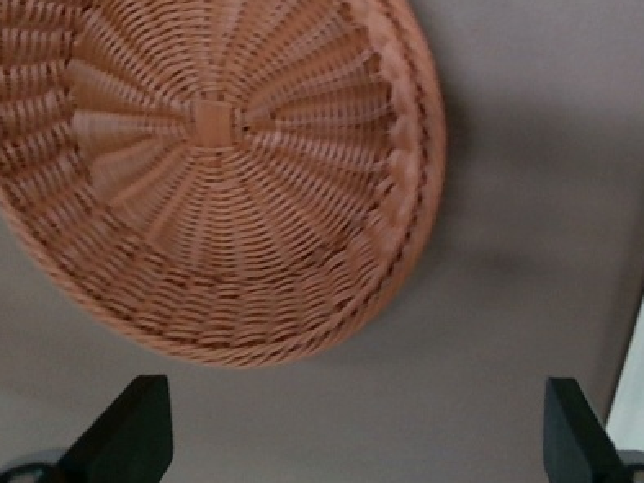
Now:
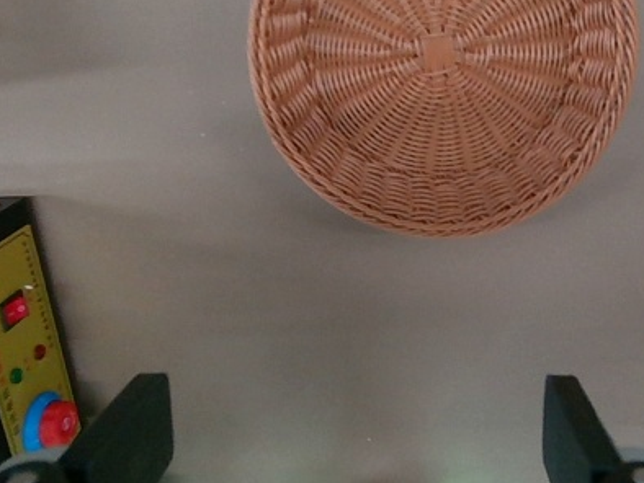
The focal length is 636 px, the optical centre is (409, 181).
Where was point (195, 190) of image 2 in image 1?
out of view
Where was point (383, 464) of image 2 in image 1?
out of view
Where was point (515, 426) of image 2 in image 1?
out of view
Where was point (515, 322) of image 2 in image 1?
[279, 473]
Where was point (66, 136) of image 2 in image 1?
out of view
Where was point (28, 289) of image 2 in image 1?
out of view
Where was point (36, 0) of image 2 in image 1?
out of view
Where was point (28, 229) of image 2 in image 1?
out of view
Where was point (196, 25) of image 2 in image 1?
out of view
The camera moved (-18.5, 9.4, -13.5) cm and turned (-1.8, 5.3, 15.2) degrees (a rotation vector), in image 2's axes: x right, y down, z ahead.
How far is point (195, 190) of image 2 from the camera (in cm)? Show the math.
In image 1: out of view, so can't triangulate
Depth ≈ 57.7 cm
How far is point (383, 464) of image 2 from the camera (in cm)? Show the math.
In image 1: out of view, so can't triangulate
Depth ≈ 67.1 cm
